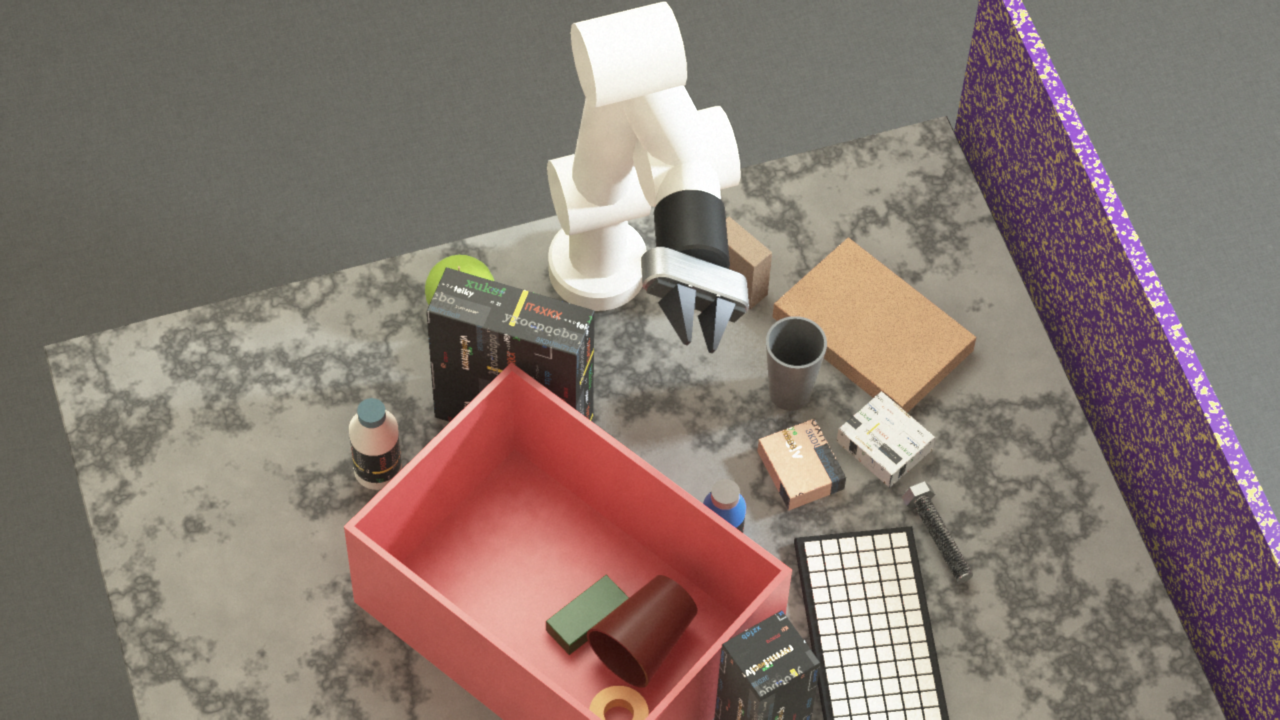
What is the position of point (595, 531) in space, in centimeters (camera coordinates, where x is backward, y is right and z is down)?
(-320.6, -4.8, 18.7)

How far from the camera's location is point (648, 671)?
10.029 feet

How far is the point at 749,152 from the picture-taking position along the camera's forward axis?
436.7cm

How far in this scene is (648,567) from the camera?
3184 mm

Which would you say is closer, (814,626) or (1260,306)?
(814,626)

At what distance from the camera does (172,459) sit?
10.649 ft

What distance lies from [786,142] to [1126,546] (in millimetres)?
1317

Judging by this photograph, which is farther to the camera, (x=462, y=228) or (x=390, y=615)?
(x=462, y=228)

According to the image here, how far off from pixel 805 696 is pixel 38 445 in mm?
1519

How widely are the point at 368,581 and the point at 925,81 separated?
1.67 m

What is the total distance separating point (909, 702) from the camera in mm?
3092

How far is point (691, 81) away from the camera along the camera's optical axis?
4.43 metres

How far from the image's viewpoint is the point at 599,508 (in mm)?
3210

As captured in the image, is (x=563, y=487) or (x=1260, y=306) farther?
(x=1260, y=306)

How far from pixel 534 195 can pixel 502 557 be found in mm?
1220

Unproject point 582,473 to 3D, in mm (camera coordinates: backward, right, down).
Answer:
(-3175, -62, 122)

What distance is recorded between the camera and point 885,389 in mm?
3276
